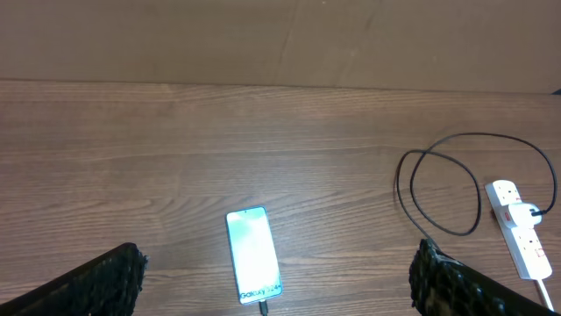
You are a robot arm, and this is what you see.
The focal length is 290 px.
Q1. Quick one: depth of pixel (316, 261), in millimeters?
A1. I'd estimate 531 millimetres.

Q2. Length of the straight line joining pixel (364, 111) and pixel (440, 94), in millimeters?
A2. Close to 236 millimetres.

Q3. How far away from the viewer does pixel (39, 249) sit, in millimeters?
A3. Looks like 461 millimetres.

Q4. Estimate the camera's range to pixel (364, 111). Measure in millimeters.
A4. Estimated at 681 millimetres.

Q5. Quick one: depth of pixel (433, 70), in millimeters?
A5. Looks like 667 millimetres.

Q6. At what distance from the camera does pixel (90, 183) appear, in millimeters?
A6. Approximately 513 millimetres.

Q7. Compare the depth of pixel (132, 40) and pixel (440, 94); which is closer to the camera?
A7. Pretty sure it's pixel (132, 40).

